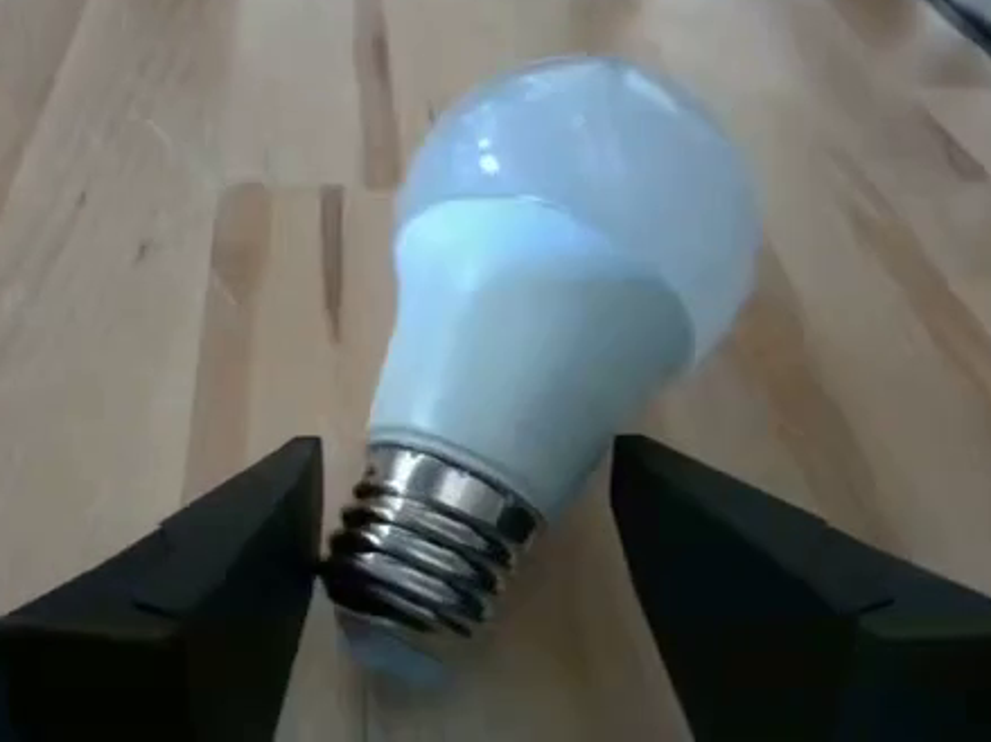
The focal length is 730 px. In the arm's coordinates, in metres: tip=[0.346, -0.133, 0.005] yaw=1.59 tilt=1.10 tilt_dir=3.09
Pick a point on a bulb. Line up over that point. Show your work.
Bulb: at (579, 224)
Spot straight below the gripper: (478, 469)
Offset right in the image ≈ 0.006 m
Offset up in the image ≈ 0.014 m
Image right, in the arm's axes = (cos(yaw), sin(yaw)) = (cos(1.59), sin(1.59)) = (-0.019, 1.000)
Image up, in the arm's axes = (-sin(yaw), cos(yaw)) = (-1.000, -0.019)
Move = offset right · image right + offset up · image up = 0.006 · (-0.019, 1.000) + 0.014 · (-1.000, -0.019) = (-0.014, 0.006) m
Target = tip + move = (0.346, -0.133) + (-0.014, 0.006) = (0.332, -0.127) m
Length of the move = √((-0.014)² + 0.006²) = 0.015 m
Already lined up (within 0.02 m)? 0.015 < 0.02, so yes
